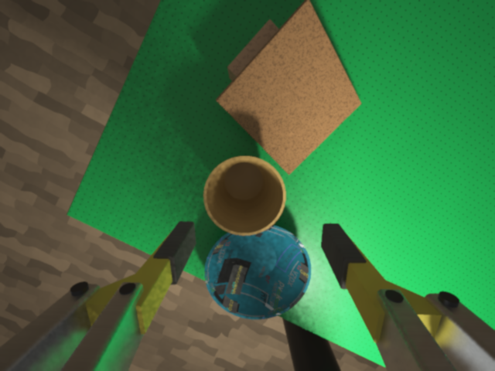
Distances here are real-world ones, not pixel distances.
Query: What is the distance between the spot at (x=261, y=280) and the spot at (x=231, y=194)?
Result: Around 151 mm
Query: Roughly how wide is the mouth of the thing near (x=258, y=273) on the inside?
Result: Around 146 mm
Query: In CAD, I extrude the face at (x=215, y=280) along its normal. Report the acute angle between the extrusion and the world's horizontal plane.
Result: Around 43 degrees
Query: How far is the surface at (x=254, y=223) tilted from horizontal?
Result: Around 82 degrees
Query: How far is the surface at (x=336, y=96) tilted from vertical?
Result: Around 66 degrees
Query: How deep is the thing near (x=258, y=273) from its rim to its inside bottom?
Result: Around 39 mm
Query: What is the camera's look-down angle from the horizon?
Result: Around 78 degrees
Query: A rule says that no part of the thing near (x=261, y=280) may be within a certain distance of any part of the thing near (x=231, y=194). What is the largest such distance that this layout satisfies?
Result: Around 15 mm
